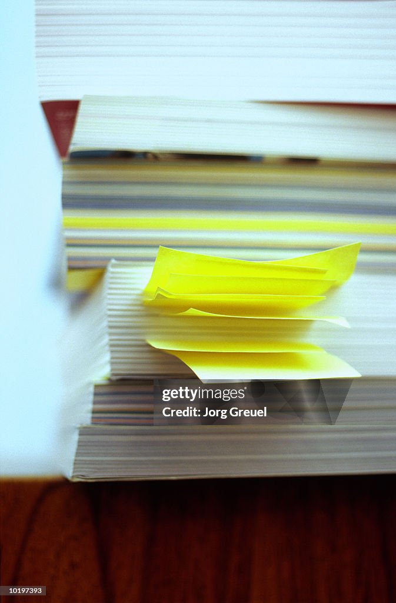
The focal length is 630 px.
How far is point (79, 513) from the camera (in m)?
0.238
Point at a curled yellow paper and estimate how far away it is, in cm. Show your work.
Location: (241, 304)
Edge pixels: (145, 304), (344, 319)
Span in the image = √((344 − 145)² + (319 − 304)²) = 200 px
True span ≈ 7.4 cm
Depth = focal length × true span ÷ span in the image = 630 × 7.4 ÷ 200 = 23.3 cm
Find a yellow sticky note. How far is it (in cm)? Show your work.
Location: (266, 365)
Edge pixels: (167, 352), (359, 374)
Span in the image = √((359 − 167)² + (374 − 352)²) = 193 px
True span ≈ 7.0 cm
Depth = focal length × true span ÷ span in the image = 630 × 7.0 ÷ 193 = 22.8 cm
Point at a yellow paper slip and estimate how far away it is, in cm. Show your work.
Location: (245, 268)
Edge pixels: (153, 270), (355, 261)
Span in the image = √((355 − 153)² + (270 − 261)²) = 202 px
True span ≈ 7.4 cm
Depth = focal length × true span ÷ span in the image = 630 × 7.4 ÷ 202 = 23.1 cm
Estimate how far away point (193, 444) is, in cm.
23.2
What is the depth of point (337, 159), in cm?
25.6
